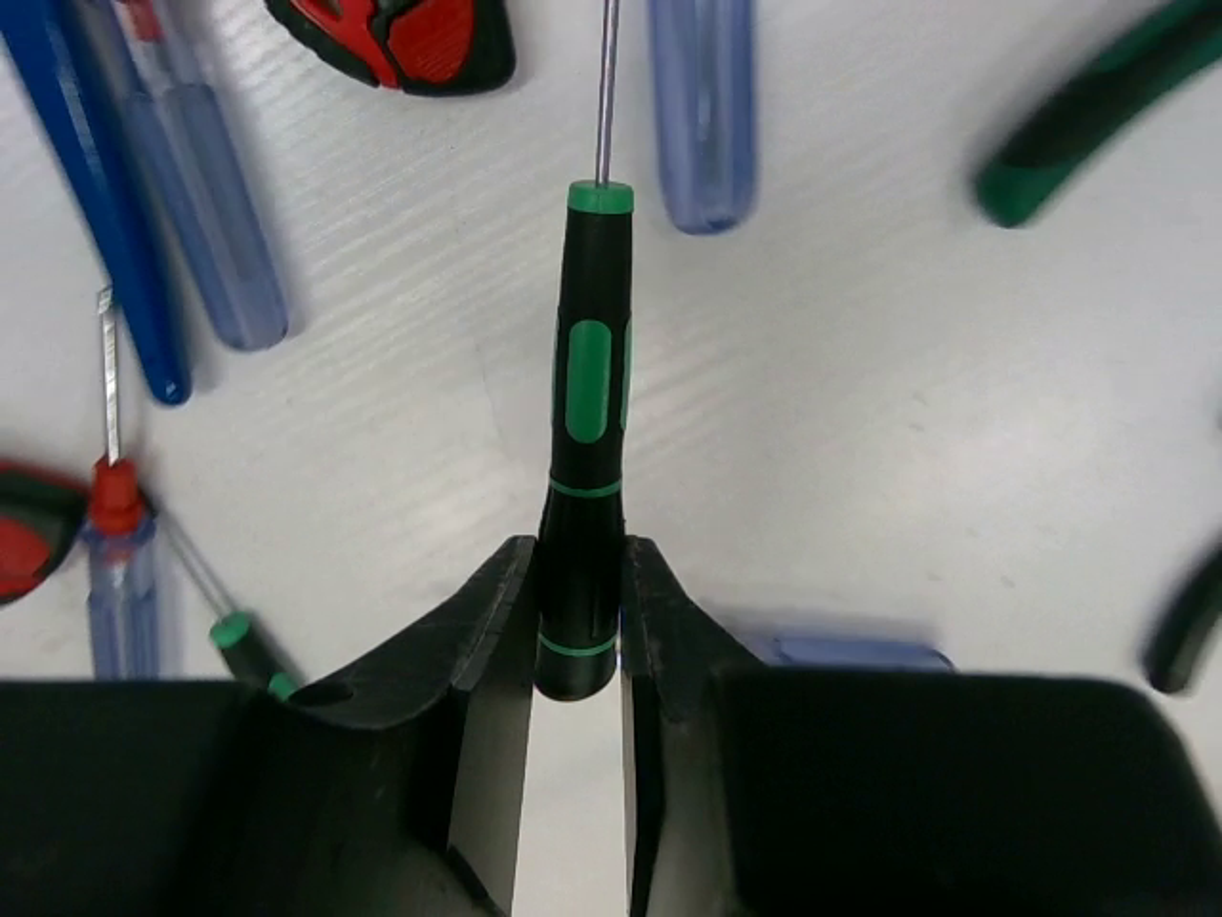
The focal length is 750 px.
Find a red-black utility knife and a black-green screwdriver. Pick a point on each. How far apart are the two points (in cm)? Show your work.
Red-black utility knife: pixel (413, 46), depth ≈ 13.0 cm
Black-green screwdriver: pixel (579, 554), depth ≈ 13.2 cm
Difference in the image plane ≈ 9.4 cm
Depth difference = 13.2 - 13.0 = 0.2 cm
Straight-line distance = sqrt(difference in the image plane^2 + depth difference^2) = sqrt(9.4^2 + 0.2^2) = 9.4 cm
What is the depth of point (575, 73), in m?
0.147
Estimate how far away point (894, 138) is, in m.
0.159
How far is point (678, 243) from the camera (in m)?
0.166
